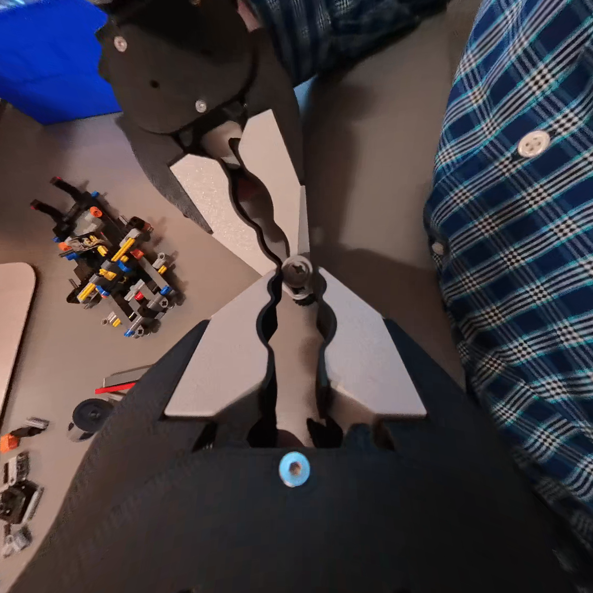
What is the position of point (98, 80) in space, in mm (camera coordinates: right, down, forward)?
(-211, -230, 264)

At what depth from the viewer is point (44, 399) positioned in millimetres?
232

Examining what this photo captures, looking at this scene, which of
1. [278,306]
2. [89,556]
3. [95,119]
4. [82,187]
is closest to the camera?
[89,556]

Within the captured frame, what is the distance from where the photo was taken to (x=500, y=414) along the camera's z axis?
0.469 ft

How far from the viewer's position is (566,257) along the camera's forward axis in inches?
4.03

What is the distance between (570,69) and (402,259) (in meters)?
0.117

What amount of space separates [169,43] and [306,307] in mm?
168

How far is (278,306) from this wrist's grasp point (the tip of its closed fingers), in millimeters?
62

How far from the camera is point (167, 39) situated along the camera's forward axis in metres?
0.117

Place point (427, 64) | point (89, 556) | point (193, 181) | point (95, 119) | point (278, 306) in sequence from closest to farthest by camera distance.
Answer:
point (89, 556) → point (193, 181) → point (278, 306) → point (427, 64) → point (95, 119)

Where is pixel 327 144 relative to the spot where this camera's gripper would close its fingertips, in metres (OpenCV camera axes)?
(0.029, -0.127, 0.081)

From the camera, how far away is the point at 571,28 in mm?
91

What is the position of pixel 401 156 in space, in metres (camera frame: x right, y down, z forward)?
(0.091, -0.120, 0.214)

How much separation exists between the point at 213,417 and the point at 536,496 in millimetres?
243

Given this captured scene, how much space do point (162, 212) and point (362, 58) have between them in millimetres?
254

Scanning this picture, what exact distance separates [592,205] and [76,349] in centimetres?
36.4

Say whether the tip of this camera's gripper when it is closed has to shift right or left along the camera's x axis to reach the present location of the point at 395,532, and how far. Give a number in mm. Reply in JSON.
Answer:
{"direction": "right", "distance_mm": 16}

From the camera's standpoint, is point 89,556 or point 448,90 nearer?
point 89,556

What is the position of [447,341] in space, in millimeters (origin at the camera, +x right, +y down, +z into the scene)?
(106, 32, 175)

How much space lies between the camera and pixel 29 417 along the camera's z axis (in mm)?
230

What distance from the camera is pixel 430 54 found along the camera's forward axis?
0.762 ft

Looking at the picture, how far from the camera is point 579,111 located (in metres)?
0.094

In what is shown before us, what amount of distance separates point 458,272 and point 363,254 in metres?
0.079

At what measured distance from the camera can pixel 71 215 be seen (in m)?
0.271

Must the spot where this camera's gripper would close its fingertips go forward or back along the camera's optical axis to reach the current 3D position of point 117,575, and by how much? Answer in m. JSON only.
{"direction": "back", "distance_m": 0.114}

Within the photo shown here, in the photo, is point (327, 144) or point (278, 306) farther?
point (327, 144)

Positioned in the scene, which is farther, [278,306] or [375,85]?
[375,85]
